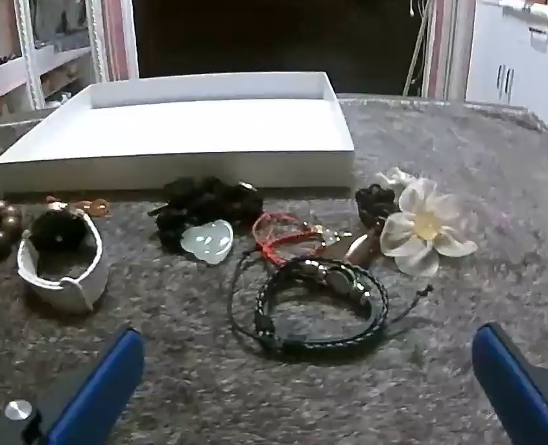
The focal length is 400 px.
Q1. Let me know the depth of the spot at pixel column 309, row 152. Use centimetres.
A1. 30.3 centimetres

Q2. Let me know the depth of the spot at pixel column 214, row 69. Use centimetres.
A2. 188.6 centimetres

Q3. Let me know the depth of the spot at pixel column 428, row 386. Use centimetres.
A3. 16.6 centimetres

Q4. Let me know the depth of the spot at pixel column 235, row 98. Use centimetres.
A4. 51.7 centimetres

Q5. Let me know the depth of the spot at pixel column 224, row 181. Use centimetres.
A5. 31.9 centimetres

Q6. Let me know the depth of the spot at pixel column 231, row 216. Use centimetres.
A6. 28.4 centimetres

